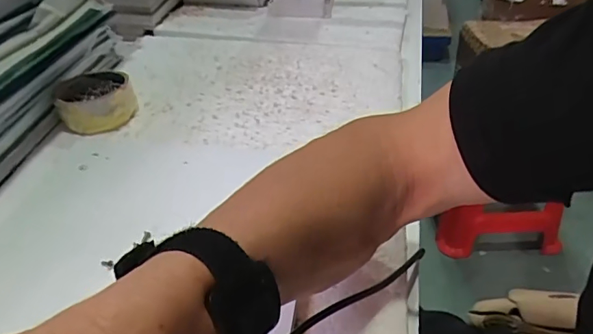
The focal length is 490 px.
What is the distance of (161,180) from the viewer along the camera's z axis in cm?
47.9

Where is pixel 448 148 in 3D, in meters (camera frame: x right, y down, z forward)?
(0.088, -0.010, 0.282)

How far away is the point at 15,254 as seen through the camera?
1.362ft

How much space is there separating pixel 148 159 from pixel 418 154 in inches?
12.28

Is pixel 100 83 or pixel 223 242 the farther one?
pixel 100 83

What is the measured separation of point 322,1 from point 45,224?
23.51 inches

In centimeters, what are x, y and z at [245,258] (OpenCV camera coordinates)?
(-2.0, 3.7, 19.6)

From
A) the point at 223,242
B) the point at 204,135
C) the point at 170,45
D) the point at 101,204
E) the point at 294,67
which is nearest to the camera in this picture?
the point at 223,242

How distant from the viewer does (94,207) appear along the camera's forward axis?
1.492 feet

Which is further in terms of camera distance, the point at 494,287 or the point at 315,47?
the point at 494,287

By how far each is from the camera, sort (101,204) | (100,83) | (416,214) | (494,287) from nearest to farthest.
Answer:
(416,214), (101,204), (100,83), (494,287)

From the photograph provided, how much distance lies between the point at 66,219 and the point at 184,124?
178 mm

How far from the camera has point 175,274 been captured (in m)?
0.168

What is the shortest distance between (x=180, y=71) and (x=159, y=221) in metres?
0.318

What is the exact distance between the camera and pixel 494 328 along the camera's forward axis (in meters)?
0.455

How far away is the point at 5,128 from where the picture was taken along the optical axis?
48.3 cm

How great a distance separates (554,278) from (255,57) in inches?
45.55

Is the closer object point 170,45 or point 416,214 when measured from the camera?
point 416,214

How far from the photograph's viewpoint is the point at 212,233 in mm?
201

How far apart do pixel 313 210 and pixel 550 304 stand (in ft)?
1.156

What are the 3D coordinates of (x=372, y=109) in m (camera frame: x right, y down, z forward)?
(0.093, -0.071, 0.602)

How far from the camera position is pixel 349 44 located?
74.8 cm

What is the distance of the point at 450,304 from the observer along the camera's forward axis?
1.423 meters
